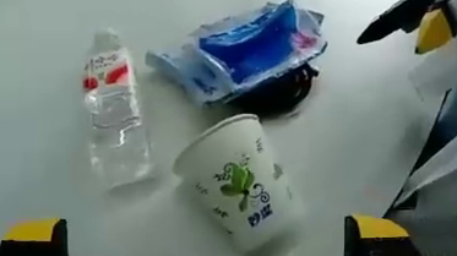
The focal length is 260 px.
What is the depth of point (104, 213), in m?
0.188
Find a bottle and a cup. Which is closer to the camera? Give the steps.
Bottle: at (119, 146), depth: about 19.6 cm
Cup: at (237, 176), depth: about 15.8 cm
Comparison: 15.8 < 19.6
Closer: cup
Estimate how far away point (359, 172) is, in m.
0.224
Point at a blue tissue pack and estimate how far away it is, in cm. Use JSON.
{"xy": [239, 52], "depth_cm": 24.8}
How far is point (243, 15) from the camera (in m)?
0.353
